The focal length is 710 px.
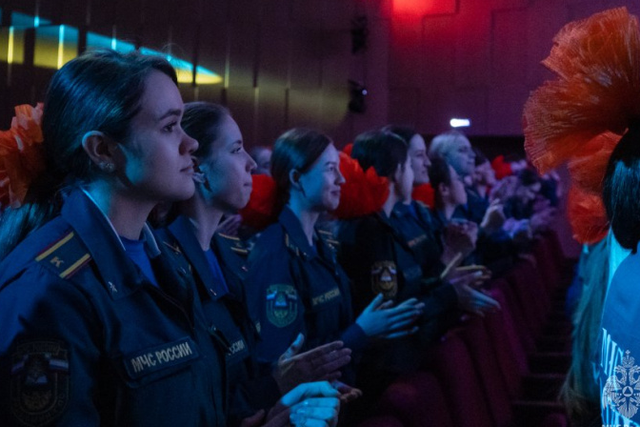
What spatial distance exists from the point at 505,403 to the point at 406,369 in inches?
14.8

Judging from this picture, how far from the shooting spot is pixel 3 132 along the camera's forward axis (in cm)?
130

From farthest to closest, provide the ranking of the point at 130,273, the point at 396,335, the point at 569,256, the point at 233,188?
1. the point at 569,256
2. the point at 396,335
3. the point at 233,188
4. the point at 130,273

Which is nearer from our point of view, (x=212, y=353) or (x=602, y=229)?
(x=212, y=353)

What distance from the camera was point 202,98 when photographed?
876cm

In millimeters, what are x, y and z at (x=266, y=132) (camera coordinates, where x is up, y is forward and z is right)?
(978, 8573, -654)

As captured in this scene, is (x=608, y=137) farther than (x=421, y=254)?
No

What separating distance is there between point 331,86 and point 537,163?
7388mm

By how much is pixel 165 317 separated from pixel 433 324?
5.90 ft

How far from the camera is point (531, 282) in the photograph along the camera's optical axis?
14.0 ft

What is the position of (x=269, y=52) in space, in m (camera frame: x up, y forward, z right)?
(1.95, 8.56, -0.62)

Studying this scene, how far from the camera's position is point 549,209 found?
6003mm

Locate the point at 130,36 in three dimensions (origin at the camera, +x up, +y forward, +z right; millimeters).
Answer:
(2192, 8727, -2346)

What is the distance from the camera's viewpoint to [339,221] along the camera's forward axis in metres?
2.88

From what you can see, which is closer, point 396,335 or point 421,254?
point 396,335

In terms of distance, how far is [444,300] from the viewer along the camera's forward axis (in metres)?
2.74

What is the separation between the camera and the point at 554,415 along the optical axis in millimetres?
2460

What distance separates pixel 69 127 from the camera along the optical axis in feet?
3.88

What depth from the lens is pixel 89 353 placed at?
99 cm

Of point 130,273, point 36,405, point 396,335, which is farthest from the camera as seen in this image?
point 396,335

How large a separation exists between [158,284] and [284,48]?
7.56m

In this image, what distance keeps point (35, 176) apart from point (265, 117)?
745 centimetres

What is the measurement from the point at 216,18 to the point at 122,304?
8.08 m
